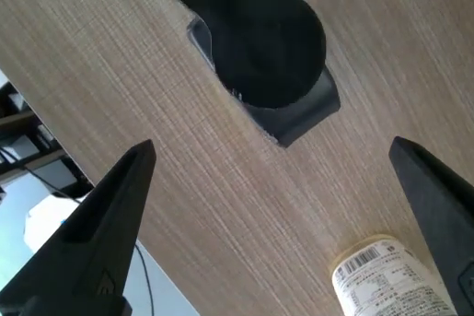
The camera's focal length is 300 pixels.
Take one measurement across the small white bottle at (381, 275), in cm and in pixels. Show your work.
Actual span ~ 6.5 cm
Opposite edges: (331, 277), (432, 275)
Apparent span = sqrt((432 - 331)**2 + (277 - 275)**2) = 101 px
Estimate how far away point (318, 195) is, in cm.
22.4
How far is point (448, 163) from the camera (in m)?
0.21
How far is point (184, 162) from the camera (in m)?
0.22
